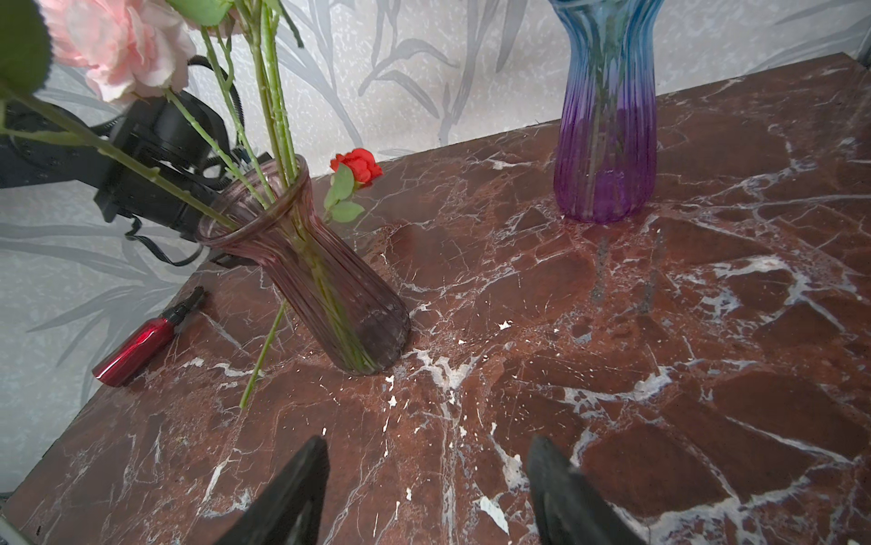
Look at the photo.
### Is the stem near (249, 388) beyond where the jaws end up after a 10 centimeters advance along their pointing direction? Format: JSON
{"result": true}

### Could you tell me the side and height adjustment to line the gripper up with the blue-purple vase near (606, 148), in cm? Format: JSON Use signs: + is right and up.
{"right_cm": 19.1, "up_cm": 5.4}

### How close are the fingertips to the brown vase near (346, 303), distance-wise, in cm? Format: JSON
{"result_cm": 21.1}

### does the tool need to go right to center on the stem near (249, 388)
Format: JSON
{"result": false}

